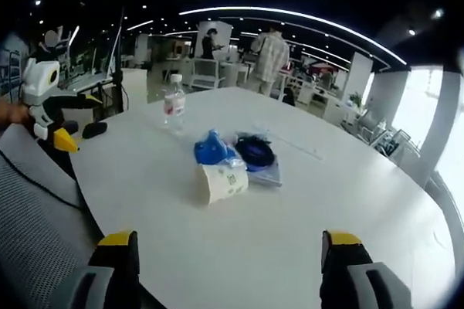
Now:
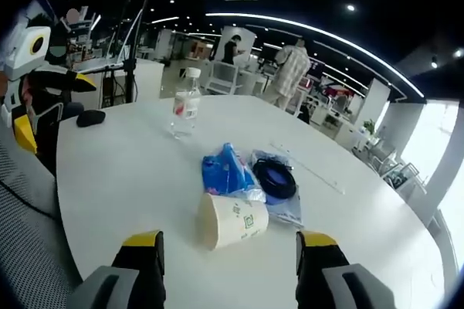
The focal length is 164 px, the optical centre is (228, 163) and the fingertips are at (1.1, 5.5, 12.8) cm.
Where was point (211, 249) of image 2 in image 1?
[205, 204]
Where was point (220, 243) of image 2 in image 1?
[212, 200]
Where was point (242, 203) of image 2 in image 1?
[226, 168]
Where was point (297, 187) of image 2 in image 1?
[275, 156]
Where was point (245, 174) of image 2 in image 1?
[228, 150]
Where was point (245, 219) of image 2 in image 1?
[228, 177]
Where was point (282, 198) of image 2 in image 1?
[262, 166]
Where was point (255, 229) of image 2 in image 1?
[239, 185]
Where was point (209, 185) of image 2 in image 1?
[201, 161]
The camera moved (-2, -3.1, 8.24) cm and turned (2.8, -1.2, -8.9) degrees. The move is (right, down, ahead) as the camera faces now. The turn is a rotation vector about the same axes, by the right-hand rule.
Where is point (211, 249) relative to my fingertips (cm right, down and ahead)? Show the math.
Same point in image 1: (205, 204)
Lens distortion: too large to triangulate
Estimated depth ≈ 18.4 cm
Right of the camera ≈ -2.2 cm
Down from the camera ≈ 10.9 cm
Offset = (right, down, depth) - fingertips = (-2.2, 10.9, 18.4) - (1.1, 5.5, 12.8) = (-3.3, 5.4, 5.6) cm
Between the fingers? no
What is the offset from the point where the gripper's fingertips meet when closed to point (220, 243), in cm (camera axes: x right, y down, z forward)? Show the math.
Same point in image 1: (212, 200)
Lens distortion: too large to triangulate
Estimated depth ≈ 17.5 cm
Right of the camera ≈ -1.0 cm
Down from the camera ≈ 9.4 cm
Offset = (right, down, depth) - fingertips = (-1.0, 9.4, 17.5) - (1.1, 5.5, 12.8) = (-2.1, 3.9, 4.7) cm
Between the fingers? no
